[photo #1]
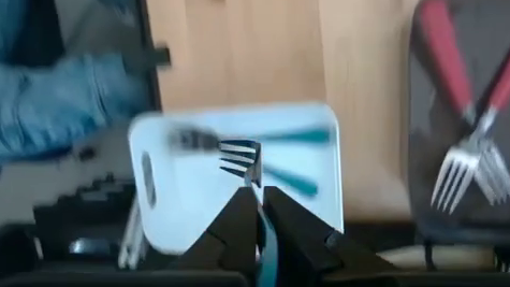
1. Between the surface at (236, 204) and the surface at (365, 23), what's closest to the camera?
The surface at (236, 204).
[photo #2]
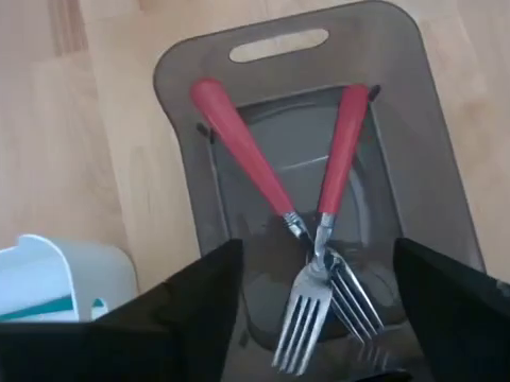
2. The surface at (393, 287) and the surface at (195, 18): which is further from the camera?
The surface at (195, 18).
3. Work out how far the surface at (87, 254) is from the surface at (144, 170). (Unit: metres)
0.076 meters.
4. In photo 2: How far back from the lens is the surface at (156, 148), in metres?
0.258 meters.
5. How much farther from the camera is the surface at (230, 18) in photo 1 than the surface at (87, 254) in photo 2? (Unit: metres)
0.167 meters.
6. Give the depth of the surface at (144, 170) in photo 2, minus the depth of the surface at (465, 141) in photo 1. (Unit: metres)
-0.080 meters.
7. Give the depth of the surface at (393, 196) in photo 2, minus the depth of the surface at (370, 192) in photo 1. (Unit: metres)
-0.144 meters.
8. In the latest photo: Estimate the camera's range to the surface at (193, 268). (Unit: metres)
0.084 meters.
